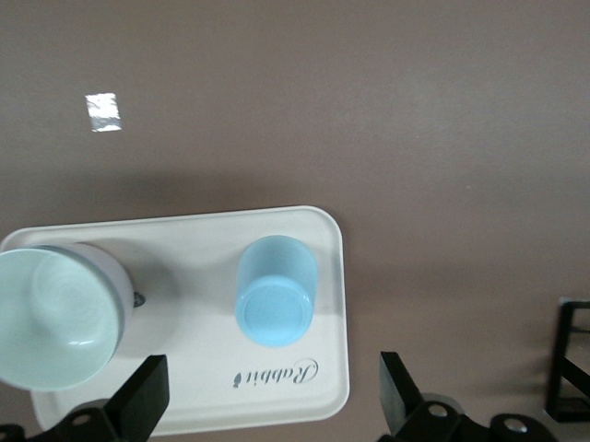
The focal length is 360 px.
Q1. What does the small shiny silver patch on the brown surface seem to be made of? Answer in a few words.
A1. Metallic foil or tape

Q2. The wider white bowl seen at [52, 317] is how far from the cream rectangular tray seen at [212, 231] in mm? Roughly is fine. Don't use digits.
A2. One hundred sixty-five millimetres

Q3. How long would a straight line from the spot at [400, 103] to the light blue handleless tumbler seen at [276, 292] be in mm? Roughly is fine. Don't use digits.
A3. One hundred ninety-five millimetres

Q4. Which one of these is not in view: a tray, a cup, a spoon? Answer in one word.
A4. Spoon

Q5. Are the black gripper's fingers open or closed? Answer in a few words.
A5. Open, with fingers apart

